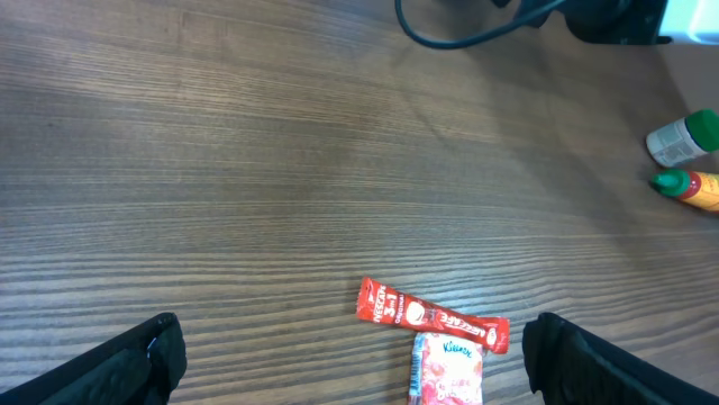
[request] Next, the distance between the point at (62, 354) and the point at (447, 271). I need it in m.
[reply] 0.289
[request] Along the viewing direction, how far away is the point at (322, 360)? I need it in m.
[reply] 0.268
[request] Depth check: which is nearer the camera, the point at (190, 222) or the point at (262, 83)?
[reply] point at (190, 222)
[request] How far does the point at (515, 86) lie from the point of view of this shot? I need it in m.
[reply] 0.505
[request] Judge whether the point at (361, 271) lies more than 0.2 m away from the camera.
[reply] Yes.
